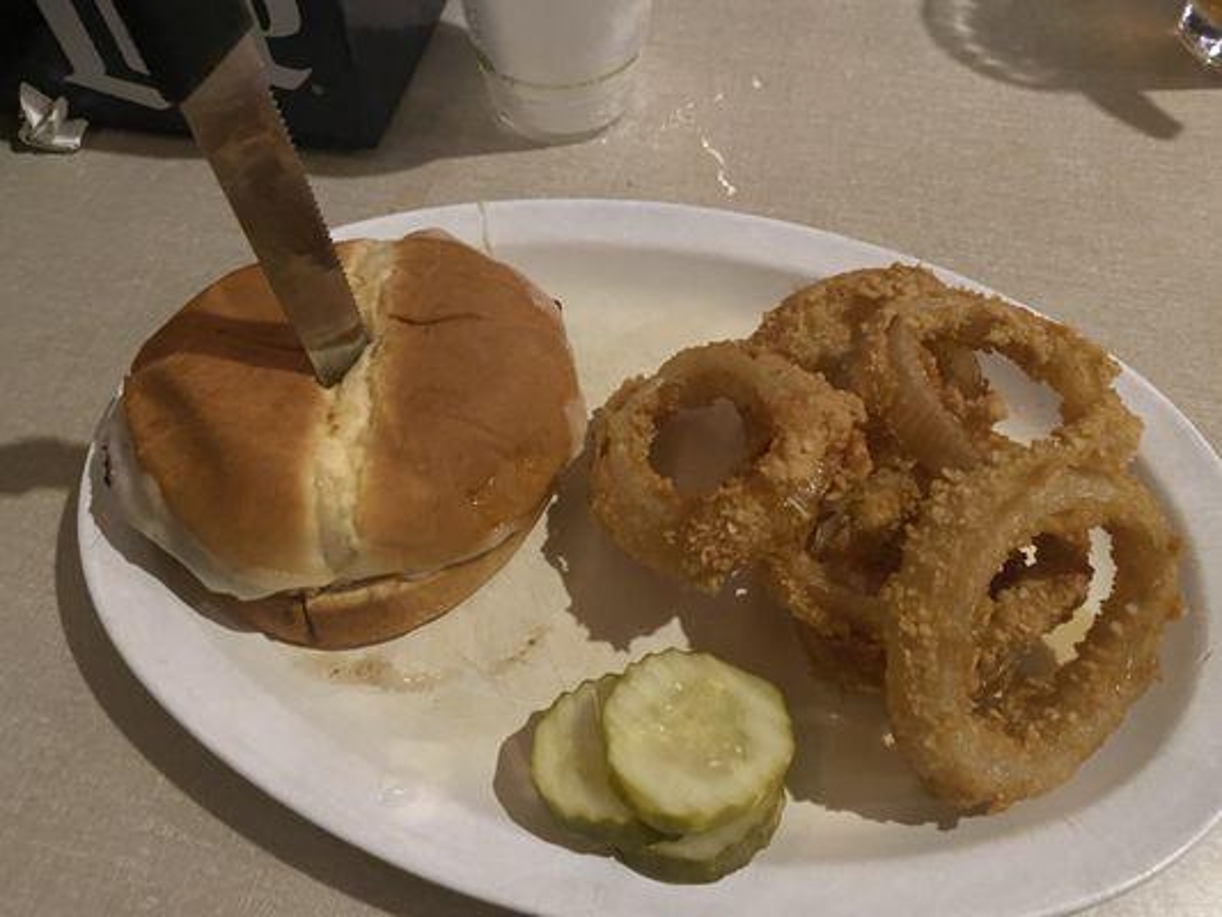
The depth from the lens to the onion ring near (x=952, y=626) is 40 centimetres.
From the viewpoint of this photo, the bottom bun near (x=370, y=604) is 43 centimetres away.
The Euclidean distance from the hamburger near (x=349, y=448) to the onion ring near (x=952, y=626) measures 15 centimetres.
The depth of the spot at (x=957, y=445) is 43 centimetres.
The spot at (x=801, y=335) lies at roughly 46 centimetres from the camera.
